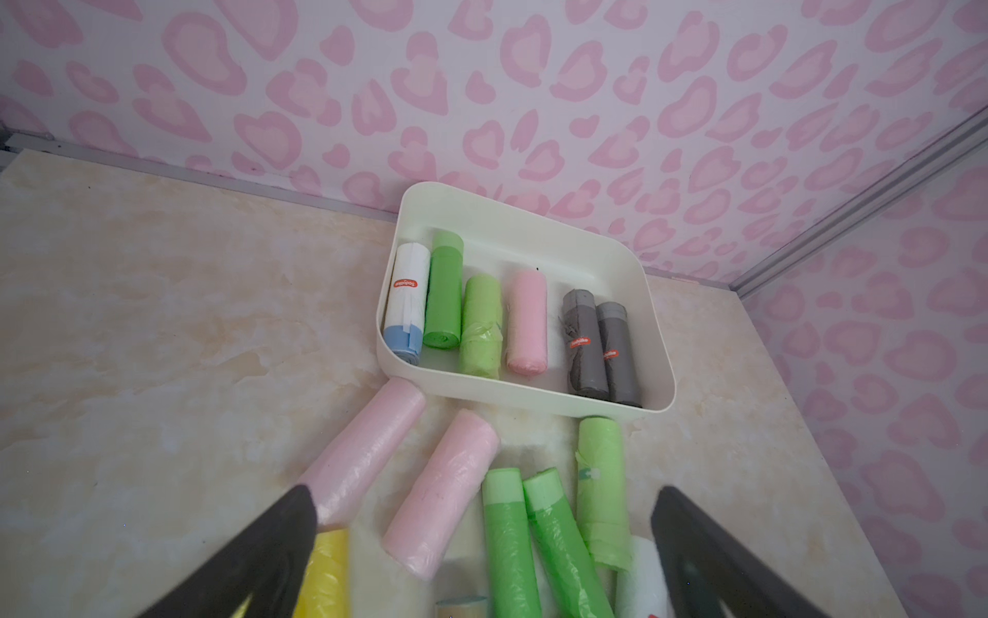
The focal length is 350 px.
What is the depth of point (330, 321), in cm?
39.3
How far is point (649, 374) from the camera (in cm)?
44.8
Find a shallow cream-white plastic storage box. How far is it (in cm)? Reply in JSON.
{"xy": [512, 239], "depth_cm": 51.8}
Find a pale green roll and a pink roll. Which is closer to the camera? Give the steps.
Pale green roll: pixel (602, 490), depth ≈ 35.3 cm
Pink roll: pixel (447, 483), depth ≈ 30.6 cm
Depths: 30.6 < 35.3
Answer: pink roll
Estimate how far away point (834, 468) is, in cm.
59.0
